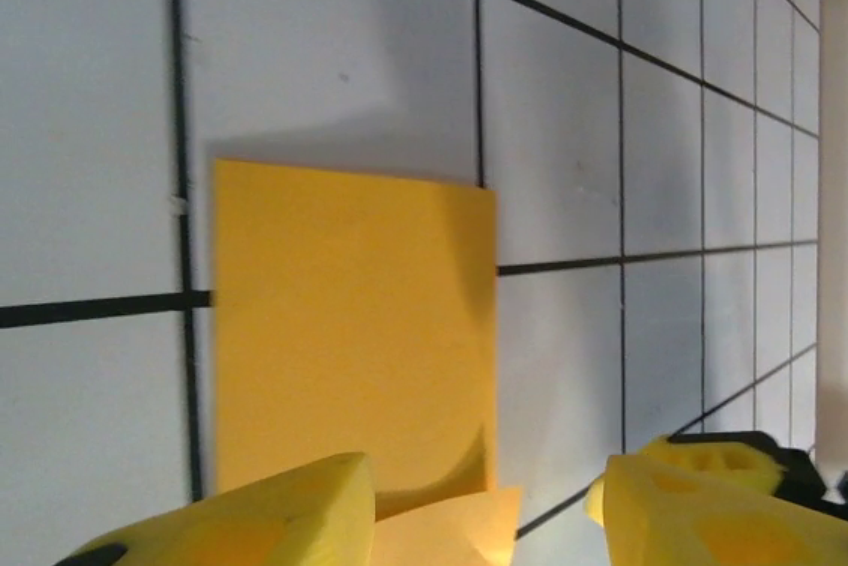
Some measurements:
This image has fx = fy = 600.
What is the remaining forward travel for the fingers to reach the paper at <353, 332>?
Around 3 in forward.
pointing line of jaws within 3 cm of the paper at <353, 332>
Nope.
